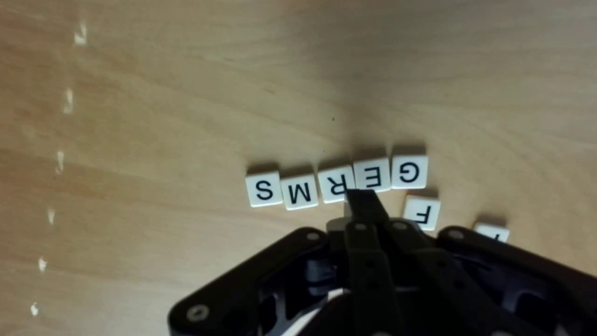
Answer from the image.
Query: What's the depth to point (137,321), in centimetres?
Result: Depth: 22.2 cm.
Query: distance from point (72,183) to point (39,99), in centimetres?
Result: It comes to 4.7 cm.
Query: Quick one: depth of point (356,164), in centimetres?
Result: Estimated at 18.3 cm.
Query: What is the depth value of point (254,212), in centimetres?
Result: Point (254,212) sits about 19.7 cm away.
